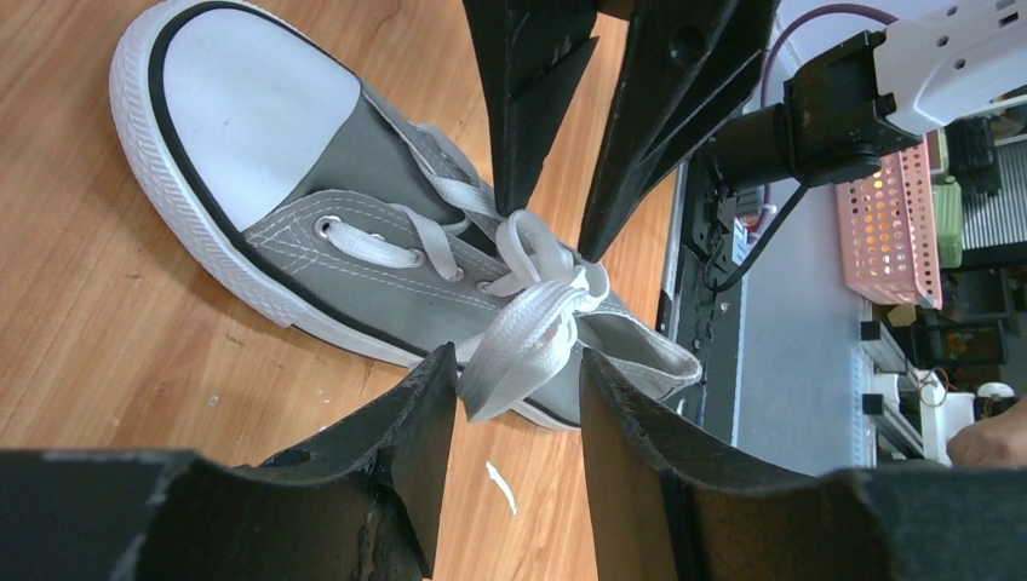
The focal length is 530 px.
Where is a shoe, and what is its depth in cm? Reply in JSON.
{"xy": [322, 200], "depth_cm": 16.4}
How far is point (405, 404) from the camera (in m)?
0.098
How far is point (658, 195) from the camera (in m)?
0.400
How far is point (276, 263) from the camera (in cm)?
16.6
